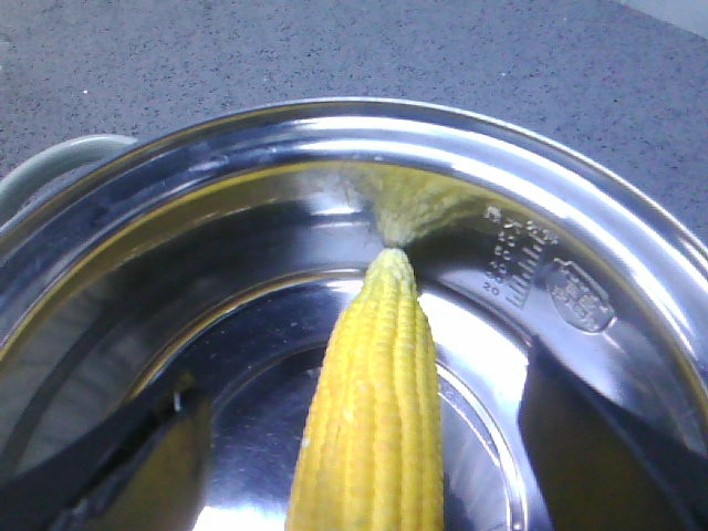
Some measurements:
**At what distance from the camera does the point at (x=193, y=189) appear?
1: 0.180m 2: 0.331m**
1

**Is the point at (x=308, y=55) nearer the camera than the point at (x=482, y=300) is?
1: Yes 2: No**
2

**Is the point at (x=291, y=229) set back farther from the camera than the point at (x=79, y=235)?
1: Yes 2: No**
1

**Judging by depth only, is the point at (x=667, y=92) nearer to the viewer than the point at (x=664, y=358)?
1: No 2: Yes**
1

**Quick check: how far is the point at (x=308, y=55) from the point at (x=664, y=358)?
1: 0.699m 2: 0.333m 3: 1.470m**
2

